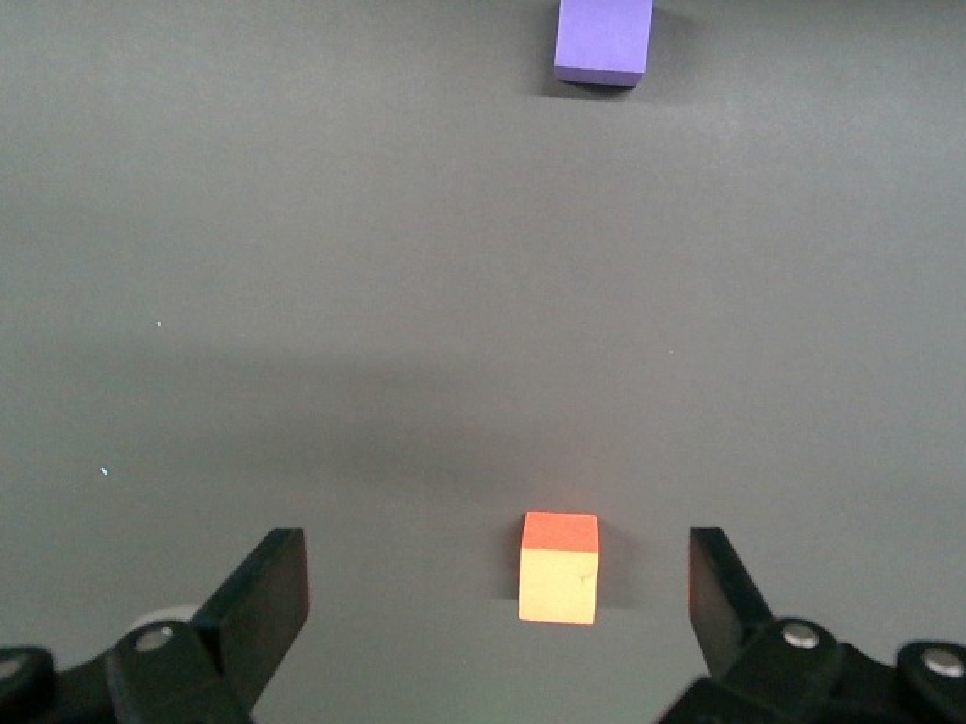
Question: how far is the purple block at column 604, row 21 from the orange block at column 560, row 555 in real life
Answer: 0.384 meters

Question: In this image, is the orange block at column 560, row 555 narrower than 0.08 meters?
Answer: yes

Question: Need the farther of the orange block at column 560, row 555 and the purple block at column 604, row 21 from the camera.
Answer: the orange block

